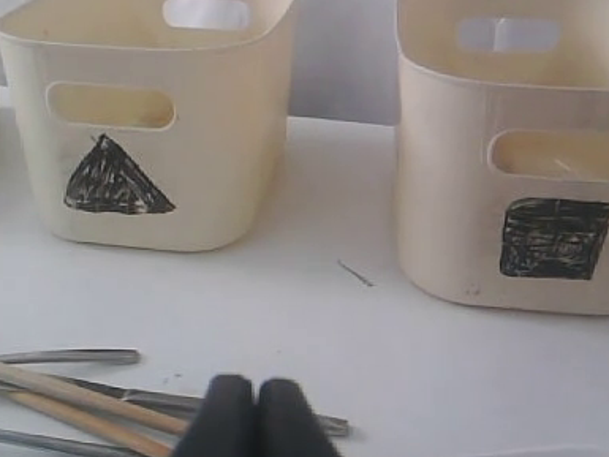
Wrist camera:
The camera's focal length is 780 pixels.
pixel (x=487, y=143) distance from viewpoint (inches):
15.7
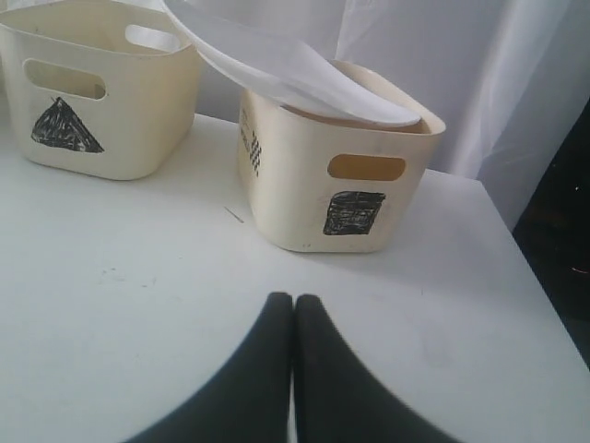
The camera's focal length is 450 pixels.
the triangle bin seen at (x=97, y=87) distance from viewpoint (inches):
18.1
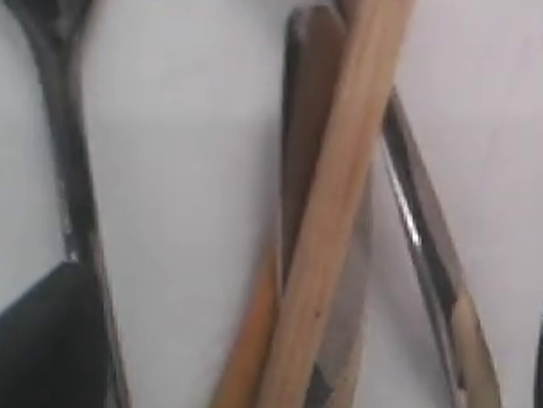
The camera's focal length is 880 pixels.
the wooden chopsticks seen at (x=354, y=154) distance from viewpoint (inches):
5.5
